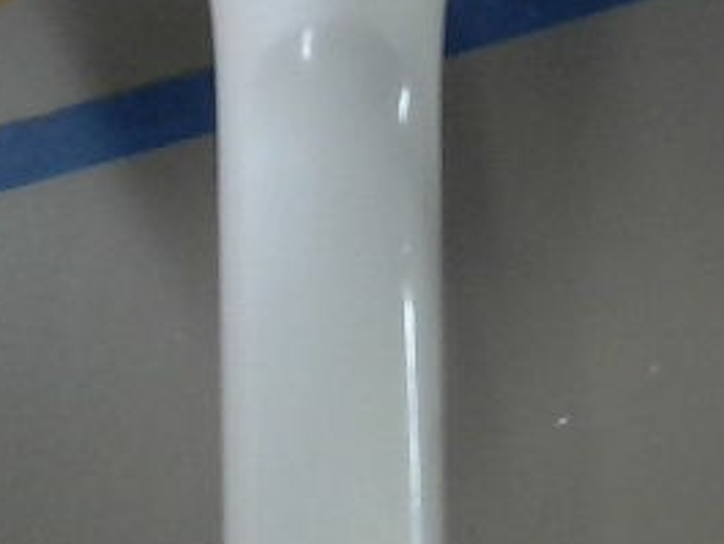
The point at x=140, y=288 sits 199 mm from the camera.
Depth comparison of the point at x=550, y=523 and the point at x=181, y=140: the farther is the point at x=550, y=523.
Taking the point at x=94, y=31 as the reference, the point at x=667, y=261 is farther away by 34 mm.
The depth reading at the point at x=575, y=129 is 204 mm.
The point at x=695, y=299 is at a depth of 220 mm.
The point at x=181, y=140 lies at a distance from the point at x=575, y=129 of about 62 mm.
